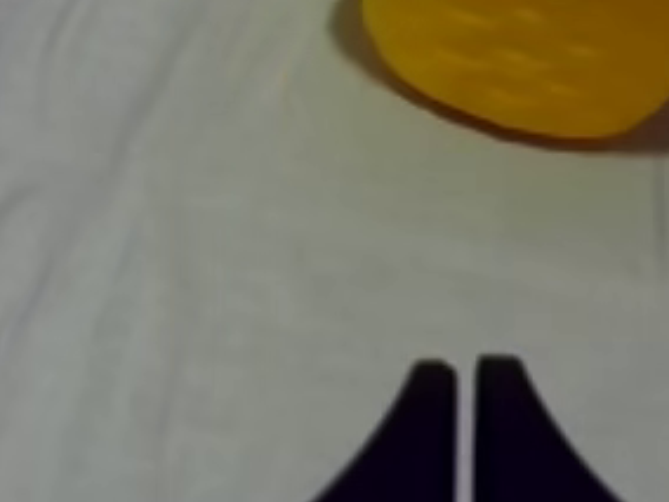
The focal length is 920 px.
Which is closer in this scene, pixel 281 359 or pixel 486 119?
pixel 281 359

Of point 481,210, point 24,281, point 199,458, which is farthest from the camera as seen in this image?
point 481,210

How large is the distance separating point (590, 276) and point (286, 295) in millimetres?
114

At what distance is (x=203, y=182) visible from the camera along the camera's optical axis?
0.348m

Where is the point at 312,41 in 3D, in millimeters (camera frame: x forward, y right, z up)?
(407, -11, 94)

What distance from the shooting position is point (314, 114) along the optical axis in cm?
37.7

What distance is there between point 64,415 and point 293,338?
3.19 inches

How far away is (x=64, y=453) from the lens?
0.273m

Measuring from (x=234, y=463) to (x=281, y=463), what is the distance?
1.5 cm

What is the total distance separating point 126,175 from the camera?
0.346 m

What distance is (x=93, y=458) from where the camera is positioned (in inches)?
10.76

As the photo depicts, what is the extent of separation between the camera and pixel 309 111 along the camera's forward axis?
14.83 inches

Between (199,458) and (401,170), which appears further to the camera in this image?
(401,170)

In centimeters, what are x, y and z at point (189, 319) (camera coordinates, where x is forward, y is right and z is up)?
(30.9, -4.9, -2.3)

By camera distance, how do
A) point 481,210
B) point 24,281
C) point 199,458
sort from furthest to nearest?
point 481,210
point 24,281
point 199,458

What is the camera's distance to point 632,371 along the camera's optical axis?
1.016 ft

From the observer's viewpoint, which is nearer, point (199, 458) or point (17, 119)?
point (199, 458)

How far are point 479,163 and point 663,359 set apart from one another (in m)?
0.110

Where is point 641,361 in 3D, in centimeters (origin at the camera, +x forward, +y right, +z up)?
(31.2, 10.9, -4.0)

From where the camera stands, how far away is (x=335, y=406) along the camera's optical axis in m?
0.292

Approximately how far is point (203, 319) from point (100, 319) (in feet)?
0.118

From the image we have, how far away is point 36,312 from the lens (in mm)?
304

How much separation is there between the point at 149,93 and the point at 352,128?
0.286ft
